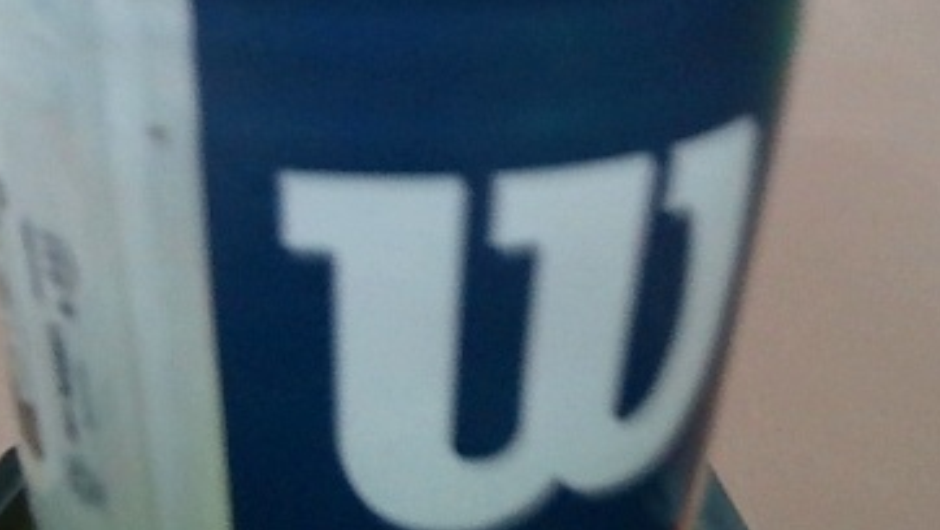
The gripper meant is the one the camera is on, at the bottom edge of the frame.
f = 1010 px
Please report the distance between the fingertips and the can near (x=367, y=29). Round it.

From the fingertips, the distance to the can near (x=367, y=29) comes to 12 centimeters.

